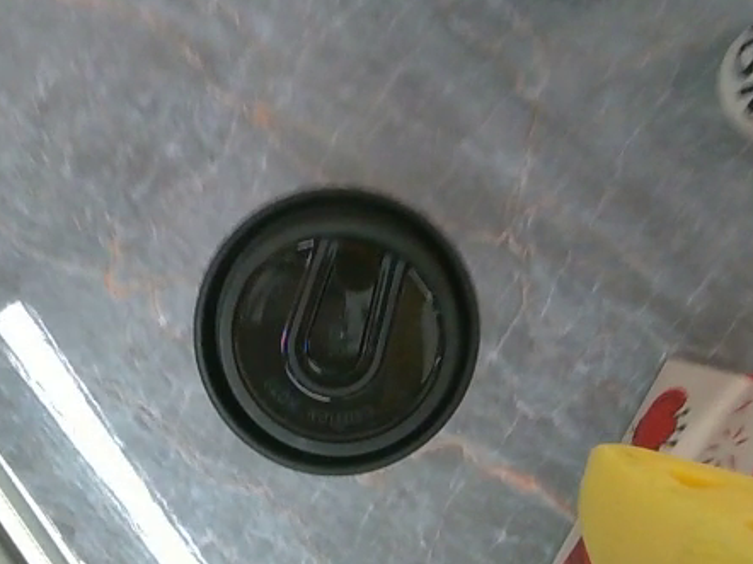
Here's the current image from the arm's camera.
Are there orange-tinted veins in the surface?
Yes, there are.

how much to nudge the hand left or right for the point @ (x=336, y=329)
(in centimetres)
Right 1.7 cm.

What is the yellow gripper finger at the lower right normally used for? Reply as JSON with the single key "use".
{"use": "gripping and holding objects"}

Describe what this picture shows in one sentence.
A round black object with a raised U shape on its top sits on a grey marbled surface, with part of a yellow gripper and a white and red item at the lower right.

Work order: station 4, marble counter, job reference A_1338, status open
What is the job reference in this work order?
A_1338

